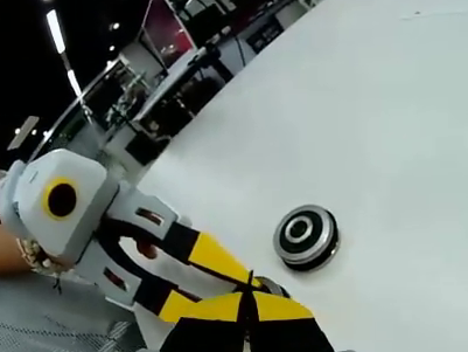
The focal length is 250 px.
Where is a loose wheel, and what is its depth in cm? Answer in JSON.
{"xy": [306, 236], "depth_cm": 14.5}
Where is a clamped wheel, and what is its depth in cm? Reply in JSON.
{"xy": [273, 285], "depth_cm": 14.2}
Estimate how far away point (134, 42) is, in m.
4.189
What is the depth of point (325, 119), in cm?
25.4
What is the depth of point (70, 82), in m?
3.680
